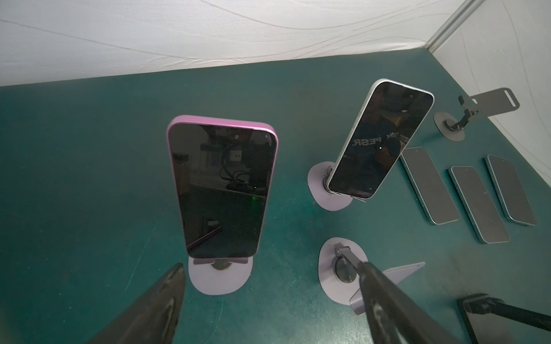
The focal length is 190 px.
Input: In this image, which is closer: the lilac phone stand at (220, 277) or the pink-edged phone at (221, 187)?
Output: The pink-edged phone.
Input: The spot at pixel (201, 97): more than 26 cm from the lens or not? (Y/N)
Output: Y.
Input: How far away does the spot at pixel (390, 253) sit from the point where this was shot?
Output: ~31.0 cm.
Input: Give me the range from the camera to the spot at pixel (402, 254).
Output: ~31.4 cm.
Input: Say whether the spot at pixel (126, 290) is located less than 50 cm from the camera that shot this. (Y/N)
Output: Y.
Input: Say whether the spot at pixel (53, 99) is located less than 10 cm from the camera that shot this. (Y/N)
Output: N.
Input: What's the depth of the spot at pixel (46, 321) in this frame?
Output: ~19.7 cm.
